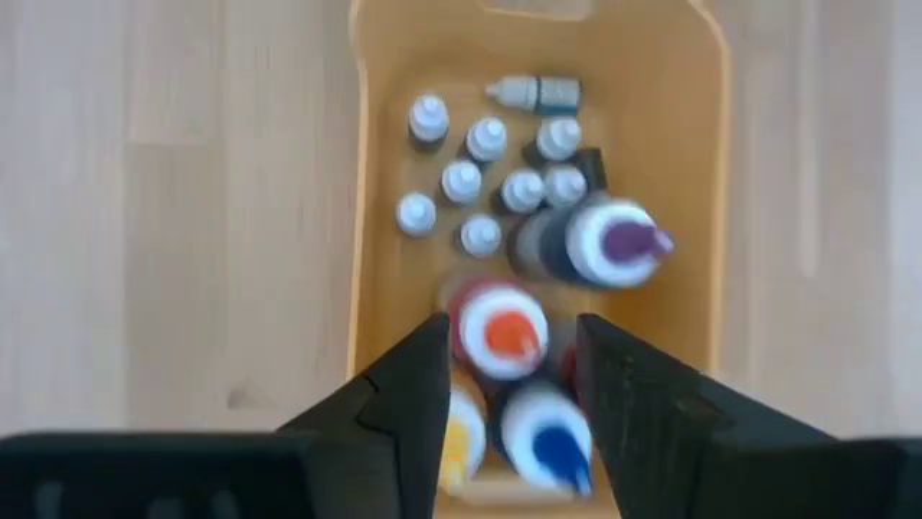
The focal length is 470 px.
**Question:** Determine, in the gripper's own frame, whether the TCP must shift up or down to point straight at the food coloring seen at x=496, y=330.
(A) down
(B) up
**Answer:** (A)

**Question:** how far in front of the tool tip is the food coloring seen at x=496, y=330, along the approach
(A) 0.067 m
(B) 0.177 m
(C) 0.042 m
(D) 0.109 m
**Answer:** (C)

